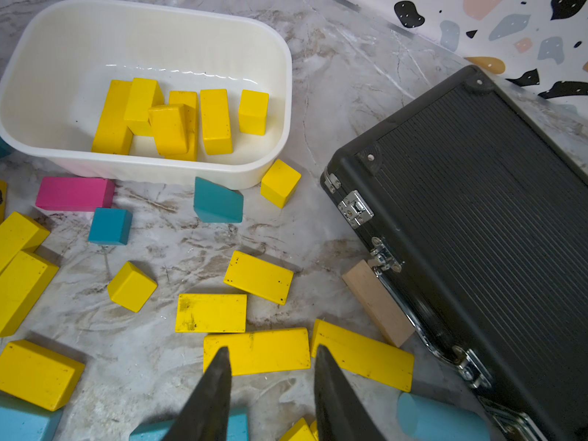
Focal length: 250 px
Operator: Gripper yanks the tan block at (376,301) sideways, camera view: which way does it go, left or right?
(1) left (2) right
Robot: (1)
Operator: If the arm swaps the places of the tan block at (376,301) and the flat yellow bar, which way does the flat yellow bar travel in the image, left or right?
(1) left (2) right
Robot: (2)
